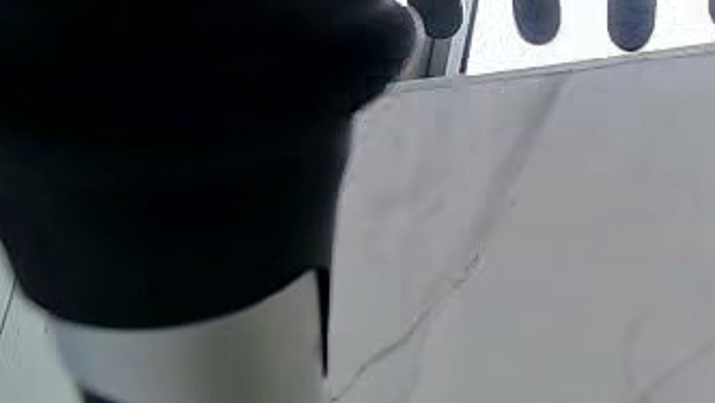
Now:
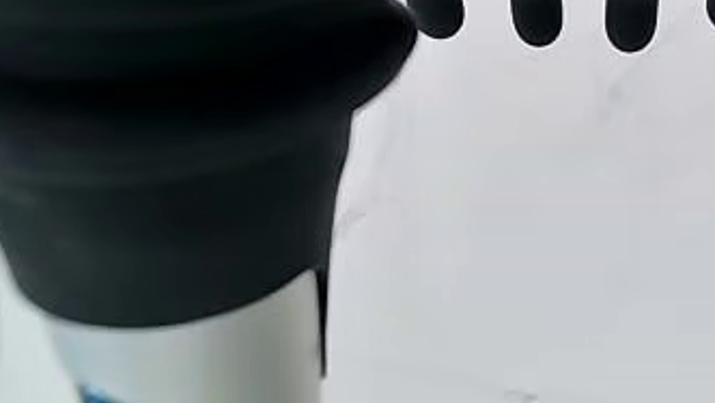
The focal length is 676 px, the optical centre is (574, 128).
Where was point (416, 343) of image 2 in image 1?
out of view
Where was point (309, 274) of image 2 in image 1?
on the gripper
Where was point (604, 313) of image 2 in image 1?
out of view
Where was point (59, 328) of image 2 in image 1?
on the gripper
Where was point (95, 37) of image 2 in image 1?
on the gripper
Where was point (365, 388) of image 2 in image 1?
out of view
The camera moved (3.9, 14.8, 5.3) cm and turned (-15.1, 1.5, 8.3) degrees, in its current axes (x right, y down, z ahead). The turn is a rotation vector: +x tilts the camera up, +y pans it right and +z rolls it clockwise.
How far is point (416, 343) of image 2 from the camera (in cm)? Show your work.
Same point in image 1: out of view, so can't triangulate
Estimated depth ≈ 102.6 cm
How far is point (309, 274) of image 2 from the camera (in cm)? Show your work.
Same point in image 1: it moves with the camera, so can't triangulate
Estimated depth ≈ 7.4 cm
